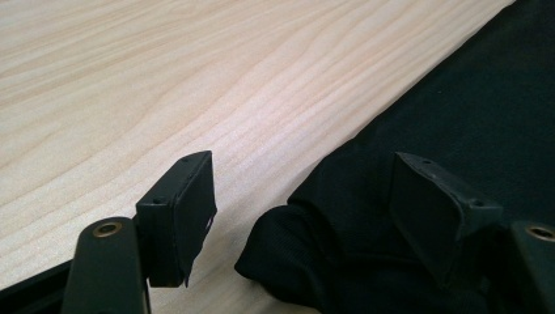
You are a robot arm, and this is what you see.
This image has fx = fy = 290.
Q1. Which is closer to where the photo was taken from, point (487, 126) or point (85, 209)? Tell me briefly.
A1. Point (85, 209) is nearer the lens.

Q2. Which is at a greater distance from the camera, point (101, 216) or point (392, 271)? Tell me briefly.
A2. Point (101, 216) is further away.

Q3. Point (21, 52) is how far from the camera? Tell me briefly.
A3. 14.8cm.

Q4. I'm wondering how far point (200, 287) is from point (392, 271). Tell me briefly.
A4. Just about 6.5cm.

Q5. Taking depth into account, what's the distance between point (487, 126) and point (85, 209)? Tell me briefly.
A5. Just about 19.2cm.

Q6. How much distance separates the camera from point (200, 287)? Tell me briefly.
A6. The depth is 10.1cm.

